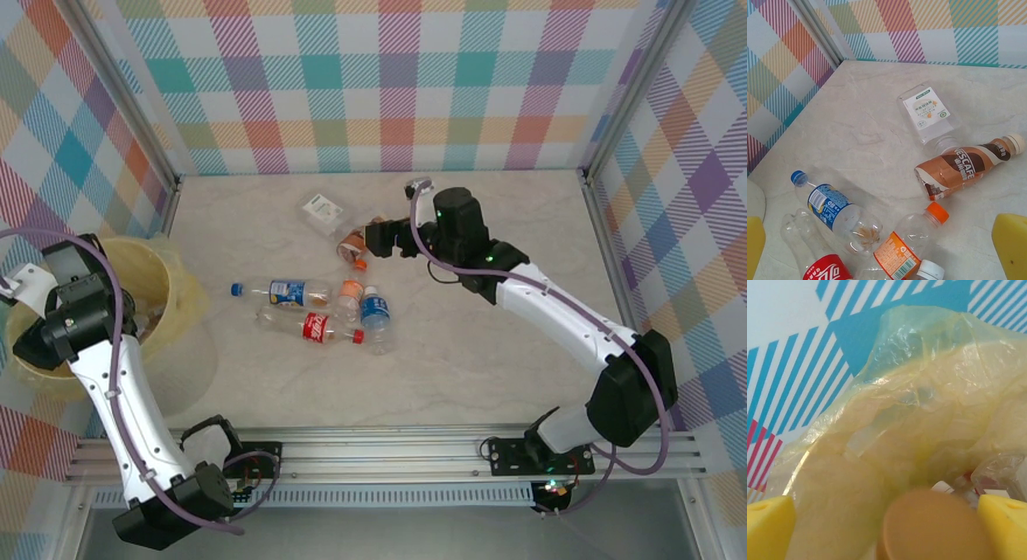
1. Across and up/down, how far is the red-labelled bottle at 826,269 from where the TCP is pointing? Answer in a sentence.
Lining the jaws up with the red-labelled bottle at 826,269 requires a translation of 6.6 centimeters left and 22.6 centimeters down.
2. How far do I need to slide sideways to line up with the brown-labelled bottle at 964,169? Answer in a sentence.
To line the gripper up with the brown-labelled bottle at 964,169, it needs to move 12.4 centimeters right.
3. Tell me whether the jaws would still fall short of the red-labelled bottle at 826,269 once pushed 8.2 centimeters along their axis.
yes
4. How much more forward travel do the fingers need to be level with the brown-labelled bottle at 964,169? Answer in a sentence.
Counting only the direction the gripper points, the brown-labelled bottle at 964,169 is ahead of the jaw tips by 20.1 centimeters.
